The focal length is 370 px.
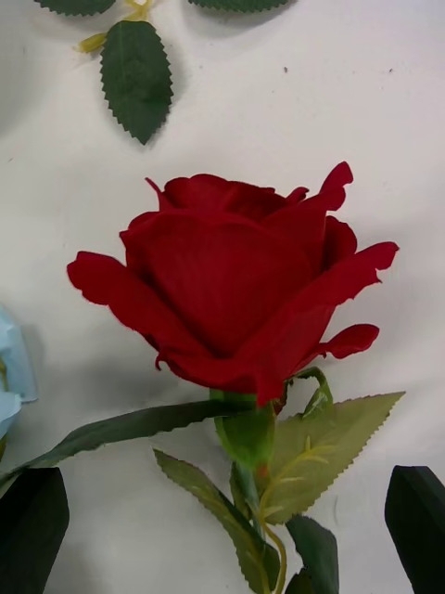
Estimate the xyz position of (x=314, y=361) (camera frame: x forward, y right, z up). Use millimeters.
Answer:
(144, 38, -25)

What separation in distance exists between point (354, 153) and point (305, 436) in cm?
11.1

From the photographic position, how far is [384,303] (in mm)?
140

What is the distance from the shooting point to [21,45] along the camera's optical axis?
151mm

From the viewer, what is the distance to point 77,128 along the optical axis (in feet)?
0.493

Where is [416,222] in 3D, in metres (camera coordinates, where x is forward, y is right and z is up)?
(0.137, 0.075, 0.029)

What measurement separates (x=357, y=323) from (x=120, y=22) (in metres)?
0.149

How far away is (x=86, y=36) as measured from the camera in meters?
0.147

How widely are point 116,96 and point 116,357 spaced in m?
0.107

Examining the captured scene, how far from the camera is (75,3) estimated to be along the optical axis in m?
0.143

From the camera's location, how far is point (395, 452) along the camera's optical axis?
0.142 m

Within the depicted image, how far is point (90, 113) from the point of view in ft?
0.490

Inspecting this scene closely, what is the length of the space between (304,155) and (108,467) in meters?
0.153

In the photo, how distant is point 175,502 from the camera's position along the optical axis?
0.506ft

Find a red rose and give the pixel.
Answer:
[235,278]
